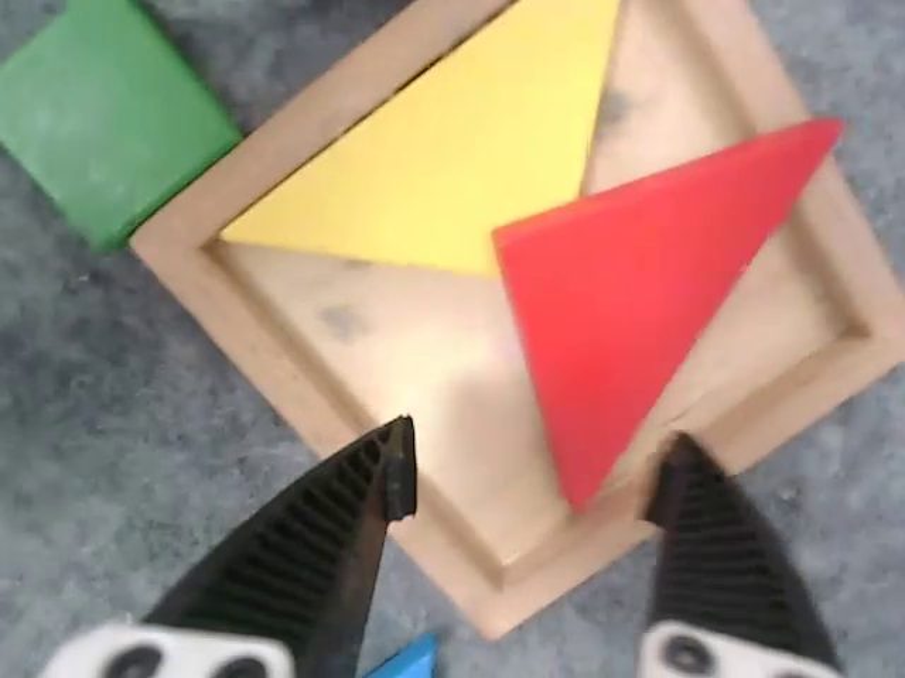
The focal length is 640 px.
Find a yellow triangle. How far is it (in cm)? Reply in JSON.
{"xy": [453, 141], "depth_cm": 12.5}
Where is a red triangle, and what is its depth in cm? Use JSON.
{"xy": [651, 283], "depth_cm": 13.3}
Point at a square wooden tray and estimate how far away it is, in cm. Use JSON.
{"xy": [284, 360], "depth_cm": 13.3}
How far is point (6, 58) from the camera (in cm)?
12.1
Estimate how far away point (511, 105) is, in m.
0.125
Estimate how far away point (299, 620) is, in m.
0.079
